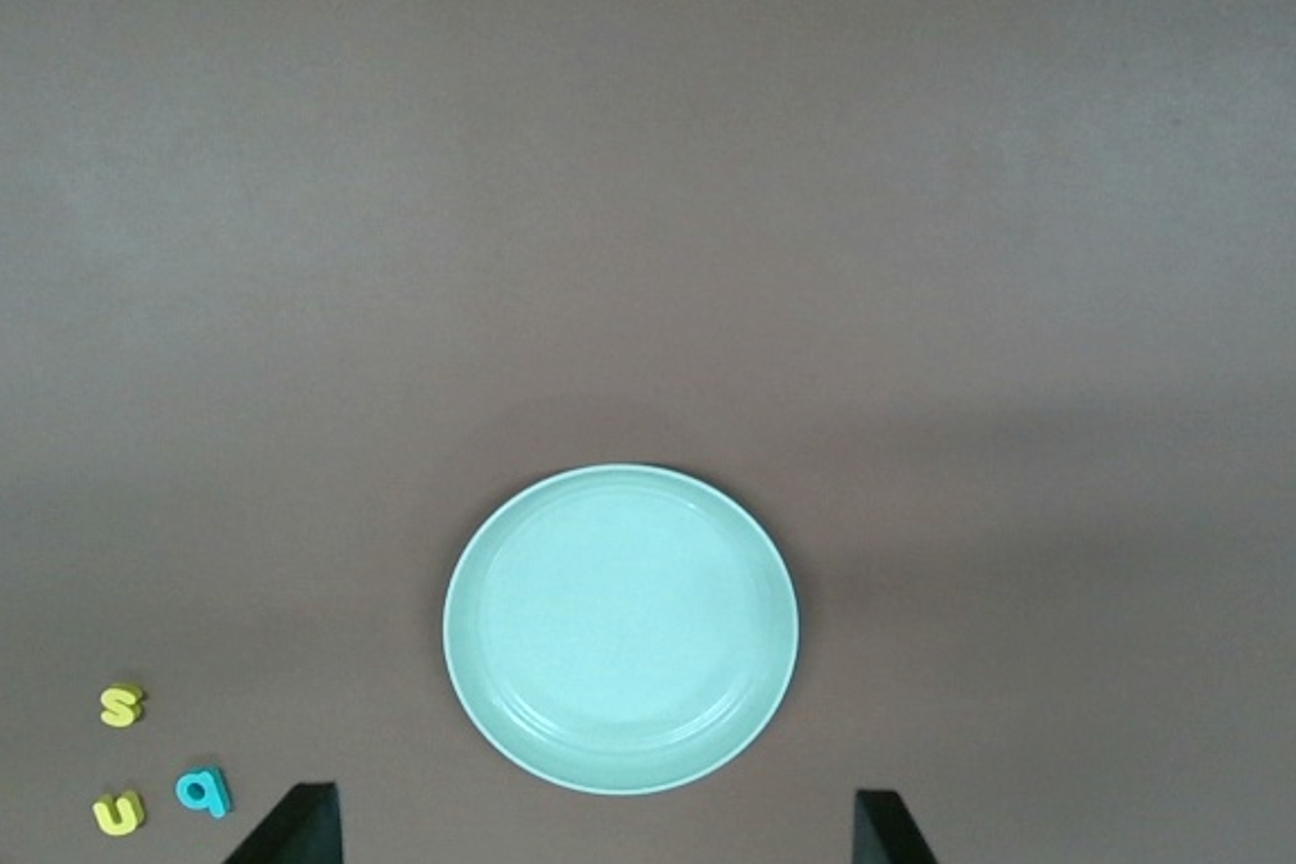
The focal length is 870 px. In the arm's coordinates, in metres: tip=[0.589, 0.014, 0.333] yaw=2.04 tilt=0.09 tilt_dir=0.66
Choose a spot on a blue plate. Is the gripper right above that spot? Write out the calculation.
Blue plate: pixel (619, 628)
Spot straight below the gripper: (626, 479)
Gap right in the image ≈ -0.006 m
Gap up in the image ≈ -0.091 m
Image right, in the arm's axes = (cos(yaw), sin(yaw)) = (cos(2.04), sin(2.04)) = (-0.452, 0.892)
Image up, in the arm's axes = (-sin(yaw), cos(yaw)) = (-0.892, -0.452)
Move = gap right × image right + gap up × image up = -0.006 × (-0.452, 0.892) + (-0.091) × (-0.892, -0.452) = (0.084, 0.036) m
New position = tip + move = (0.589, 0.014) + (0.084, 0.036) = (0.673, 0.050) m
Distance to move = √(0.084² + 0.036²) = 0.091 m
Lined up (within 0.02 m)? 0.091 ≥ 0.02, so no
